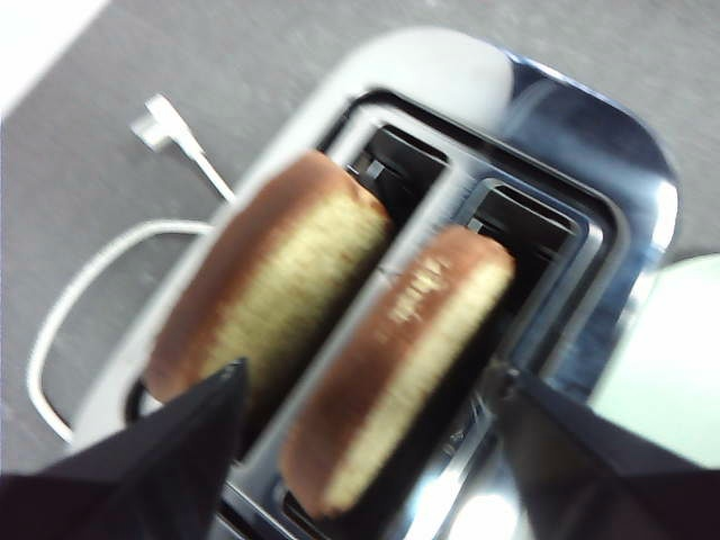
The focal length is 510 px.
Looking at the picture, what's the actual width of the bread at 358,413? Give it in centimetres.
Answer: 2.8
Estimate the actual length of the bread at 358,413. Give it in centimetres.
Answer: 9.5
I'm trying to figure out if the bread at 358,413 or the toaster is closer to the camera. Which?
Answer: bread
